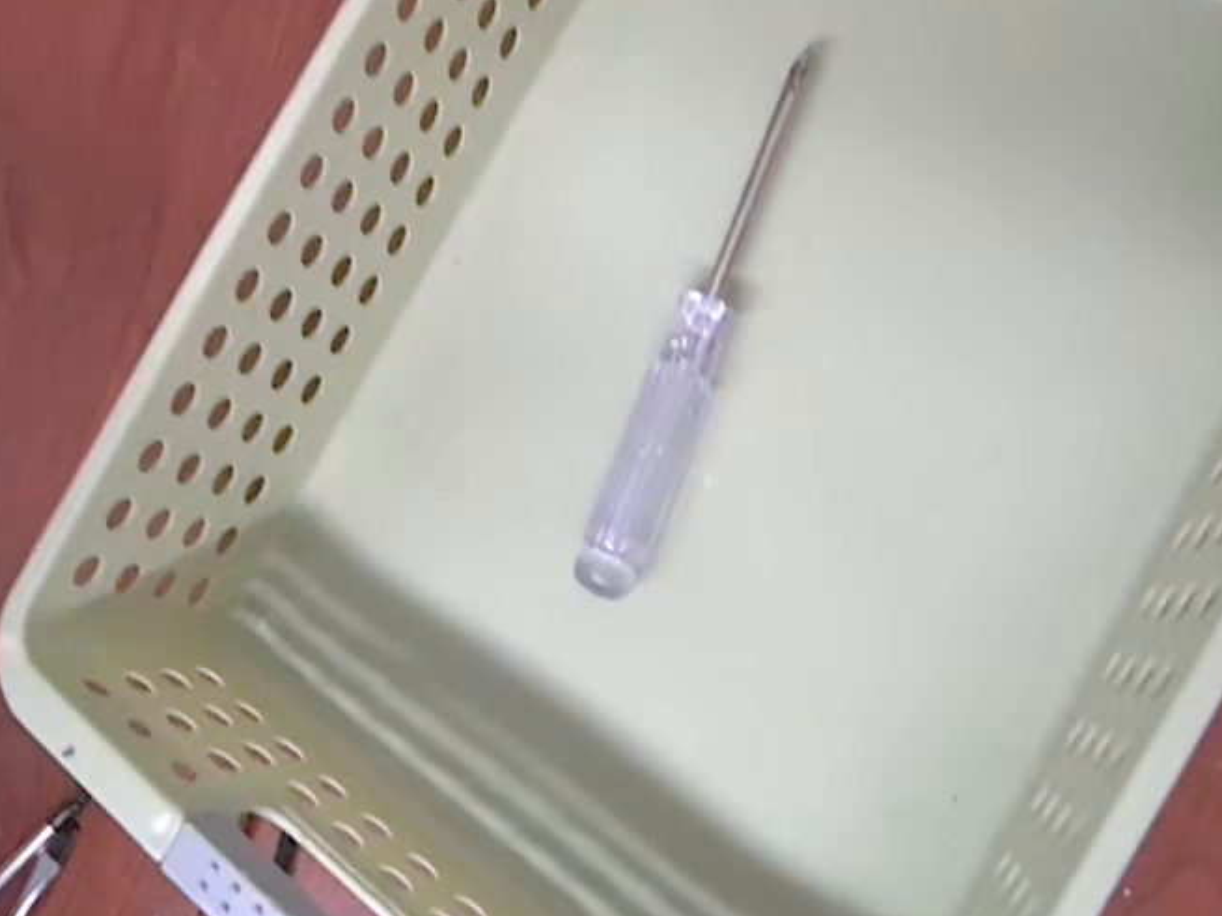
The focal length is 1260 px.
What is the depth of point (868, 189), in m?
0.325
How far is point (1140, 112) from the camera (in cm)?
30.6
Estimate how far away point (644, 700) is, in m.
0.316
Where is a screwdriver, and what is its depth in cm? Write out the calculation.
Position in the image: (629, 521)
Endpoints: (602, 595), (802, 50)
Size in the image = sqrt((802 - 602)^2 + (595 - 50)^2) = 581 px
Physical size ≈ 14.4 cm
Depth = focal length * physical size / size in the image = 1260 * 14.4 / 581 = 31.2 cm
